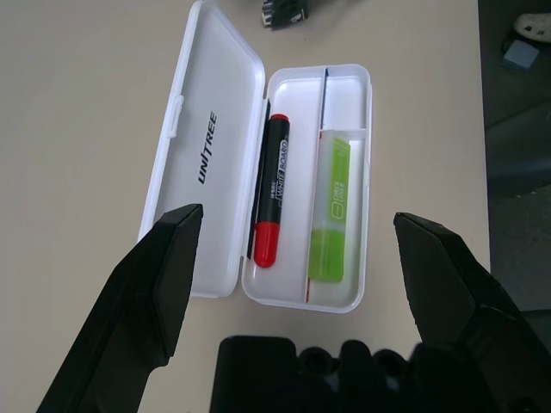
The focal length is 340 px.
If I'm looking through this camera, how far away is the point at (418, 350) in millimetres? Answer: 64
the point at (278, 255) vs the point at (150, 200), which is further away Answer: point at (278, 255)
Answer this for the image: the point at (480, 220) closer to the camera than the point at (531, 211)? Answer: Yes.
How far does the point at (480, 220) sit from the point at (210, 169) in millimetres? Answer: 193
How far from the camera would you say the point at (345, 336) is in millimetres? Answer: 232
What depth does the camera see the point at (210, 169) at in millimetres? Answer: 241
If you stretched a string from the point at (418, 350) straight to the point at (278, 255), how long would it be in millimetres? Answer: 196
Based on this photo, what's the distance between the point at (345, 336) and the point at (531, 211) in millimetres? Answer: 921
